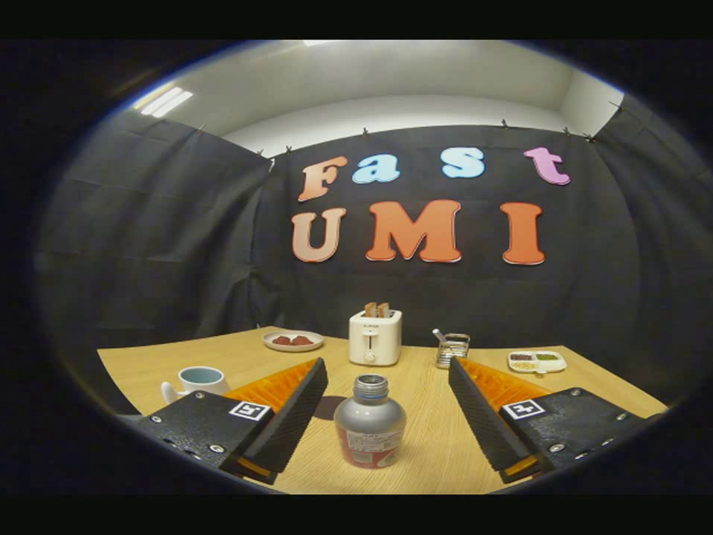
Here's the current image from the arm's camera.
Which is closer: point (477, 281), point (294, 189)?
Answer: Point (477, 281).
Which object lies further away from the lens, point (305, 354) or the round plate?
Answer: The round plate.
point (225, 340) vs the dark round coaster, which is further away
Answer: Point (225, 340).
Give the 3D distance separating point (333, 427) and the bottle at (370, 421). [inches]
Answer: 7.6 in.
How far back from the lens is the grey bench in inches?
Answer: Not in this picture.
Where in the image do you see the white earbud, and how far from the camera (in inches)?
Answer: White earbud not found.
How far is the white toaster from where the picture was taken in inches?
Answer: 23.1 in.
